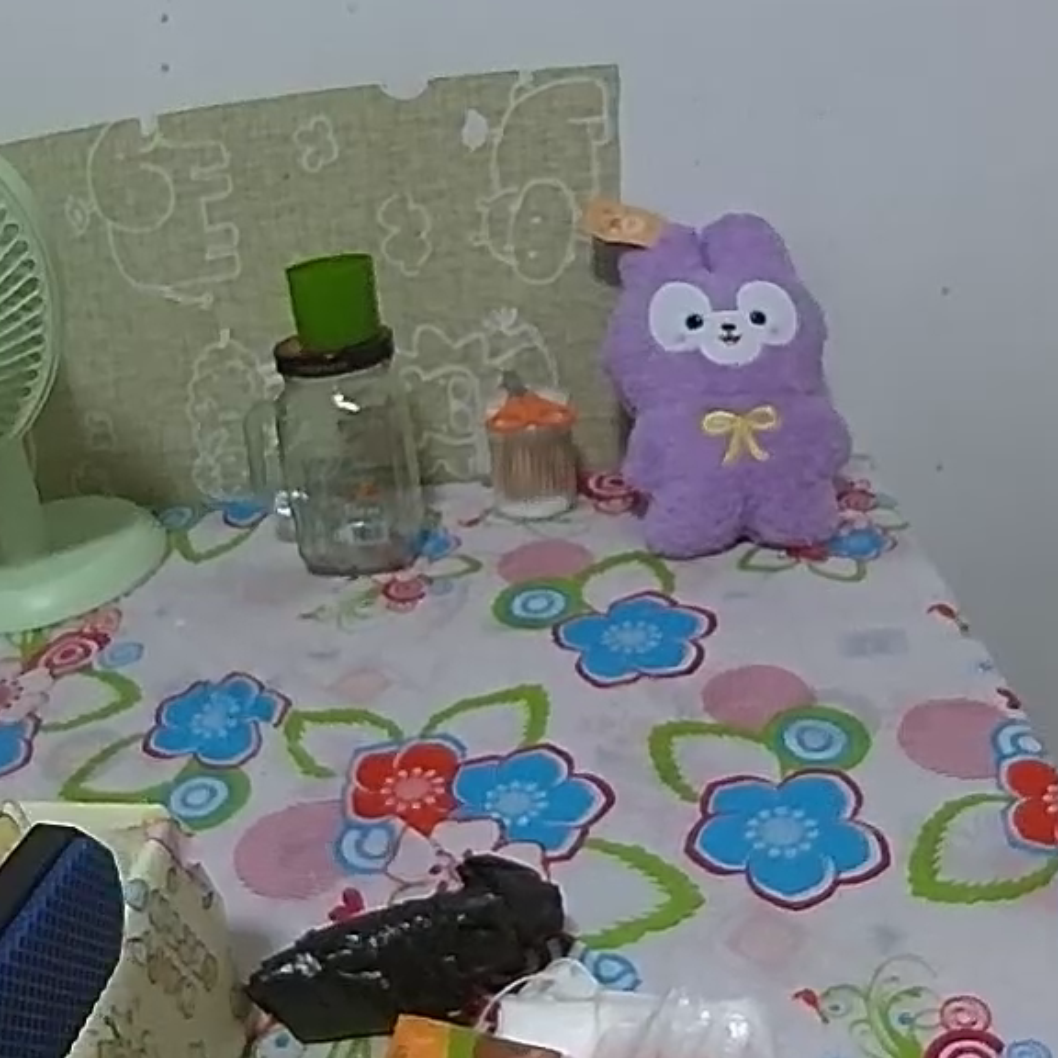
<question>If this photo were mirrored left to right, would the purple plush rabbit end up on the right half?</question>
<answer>No.</answer>
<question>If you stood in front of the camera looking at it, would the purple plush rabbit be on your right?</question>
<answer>No.</answer>
